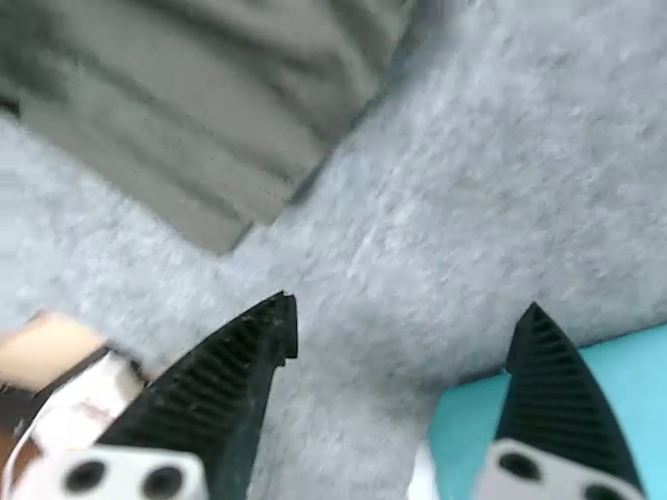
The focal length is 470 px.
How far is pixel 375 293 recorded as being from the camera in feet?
0.607

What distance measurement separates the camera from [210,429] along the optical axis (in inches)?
3.33

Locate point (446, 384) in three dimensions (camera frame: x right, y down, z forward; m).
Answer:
(0.052, 0.062, 0.207)

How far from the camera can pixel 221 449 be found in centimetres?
8.1

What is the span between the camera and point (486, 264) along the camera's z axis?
17.6 centimetres

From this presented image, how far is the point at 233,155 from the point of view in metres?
0.161

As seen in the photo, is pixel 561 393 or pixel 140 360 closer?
pixel 561 393

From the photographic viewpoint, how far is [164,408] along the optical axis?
0.087 meters

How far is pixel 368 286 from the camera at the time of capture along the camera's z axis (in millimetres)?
183

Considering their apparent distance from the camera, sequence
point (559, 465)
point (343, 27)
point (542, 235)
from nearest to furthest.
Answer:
point (559, 465) < point (343, 27) < point (542, 235)

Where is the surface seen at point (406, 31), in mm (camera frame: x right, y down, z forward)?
(23, -63, 140)

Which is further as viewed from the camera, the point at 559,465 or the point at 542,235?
the point at 542,235

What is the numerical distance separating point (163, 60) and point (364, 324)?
12.0 cm

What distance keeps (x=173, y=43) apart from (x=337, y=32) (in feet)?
0.164

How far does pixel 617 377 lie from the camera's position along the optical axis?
17.7 centimetres

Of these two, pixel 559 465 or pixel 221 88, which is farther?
pixel 221 88

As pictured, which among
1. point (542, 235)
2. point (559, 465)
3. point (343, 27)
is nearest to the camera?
point (559, 465)

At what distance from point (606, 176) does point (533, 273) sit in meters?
0.042

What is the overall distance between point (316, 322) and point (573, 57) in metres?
0.127

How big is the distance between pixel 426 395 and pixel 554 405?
0.127 meters

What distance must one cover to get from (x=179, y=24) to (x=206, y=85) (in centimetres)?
1.9

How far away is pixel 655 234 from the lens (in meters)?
0.165

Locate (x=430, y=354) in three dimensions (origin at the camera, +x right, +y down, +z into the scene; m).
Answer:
(0.043, 0.047, 0.199)
